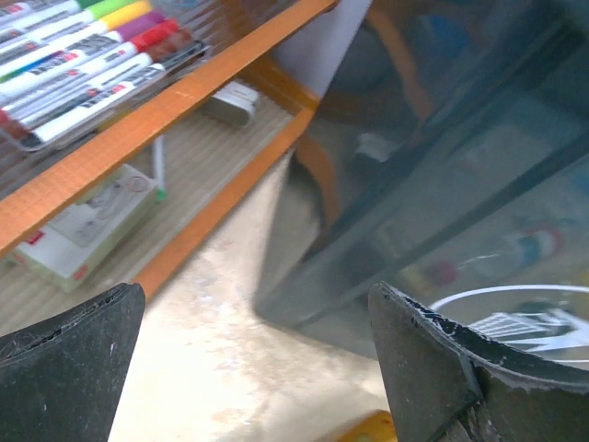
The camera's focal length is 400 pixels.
The depth at the spot at (517, 347) is 0.267 m.
The camera sees the spot at (492, 71) at a depth of 0.137 m.
Looking through the camera, the spot at (72, 55) is about 0.232 m away.
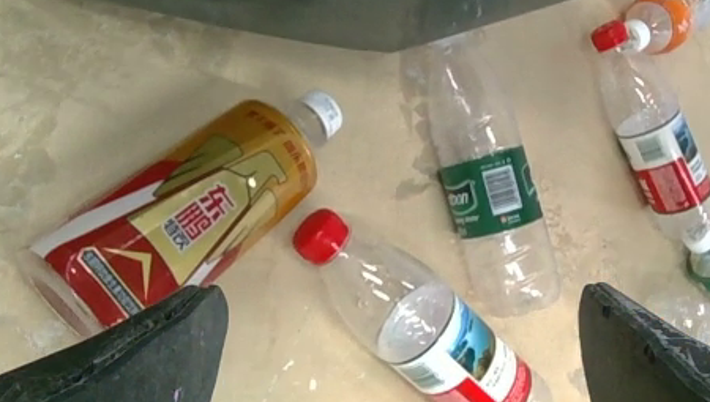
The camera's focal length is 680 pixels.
The depth at the spot at (668, 130) is 0.598 m.
The camera sees the spot at (269, 156) at a depth of 0.361 m.
Looking through the camera, the spot at (218, 357) is about 0.148 m away.
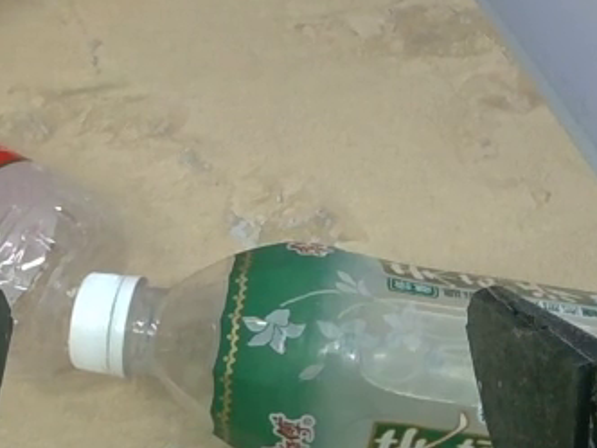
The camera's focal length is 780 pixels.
The depth at the spot at (481, 258) is 0.305 m.
The camera sees the spot at (207, 258) at a depth of 0.290 m.
Looking through the camera, the spot at (549, 407) is about 0.115 m away.
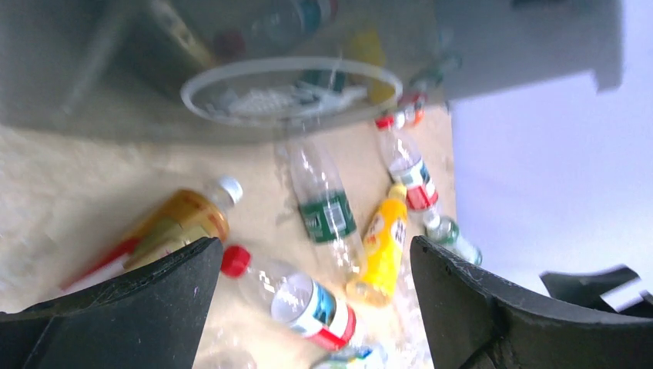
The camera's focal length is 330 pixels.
The depth at the spot at (338, 334) is 0.398 m.
The camera sees the spot at (606, 120) at a depth of 0.699 m.
Looking through the camera, the spot at (370, 127) is about 0.600 m away.
